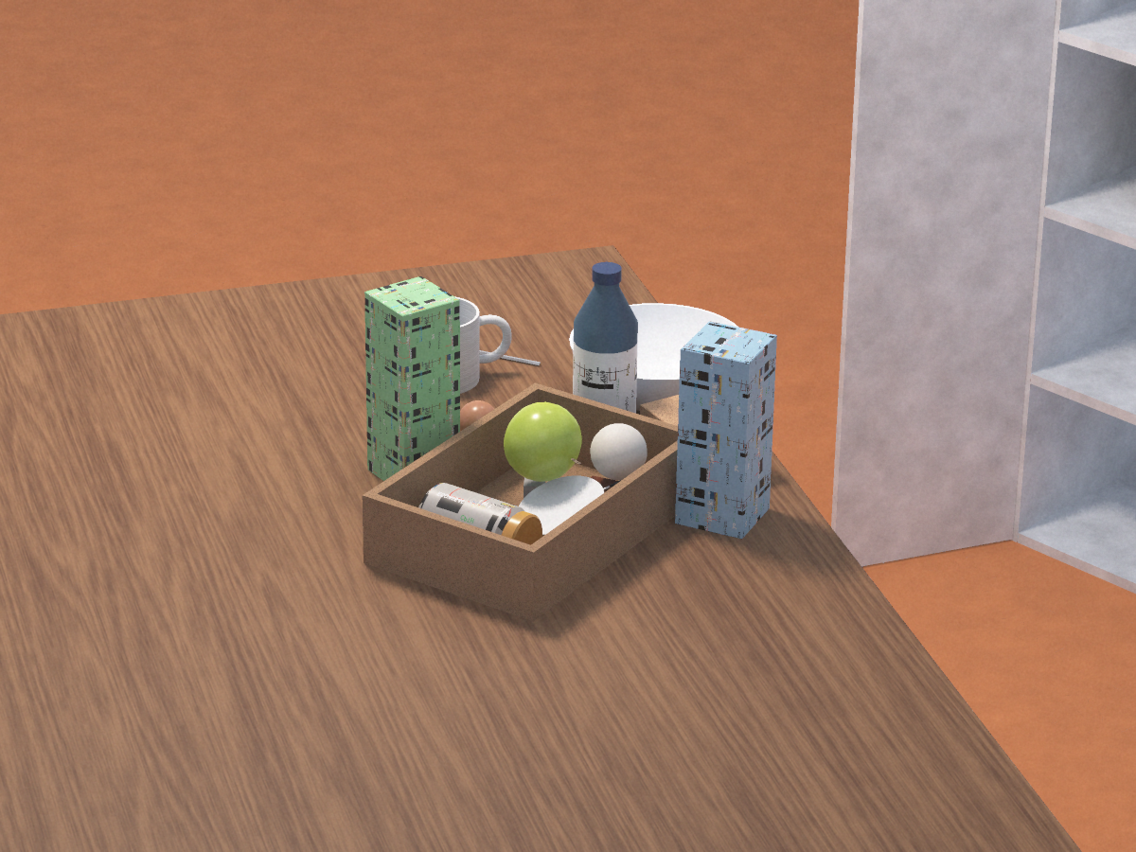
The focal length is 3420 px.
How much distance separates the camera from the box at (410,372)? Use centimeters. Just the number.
340
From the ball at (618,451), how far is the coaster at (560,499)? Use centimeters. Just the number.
7
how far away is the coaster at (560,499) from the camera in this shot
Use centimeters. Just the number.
338
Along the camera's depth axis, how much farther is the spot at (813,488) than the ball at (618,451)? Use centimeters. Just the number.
150
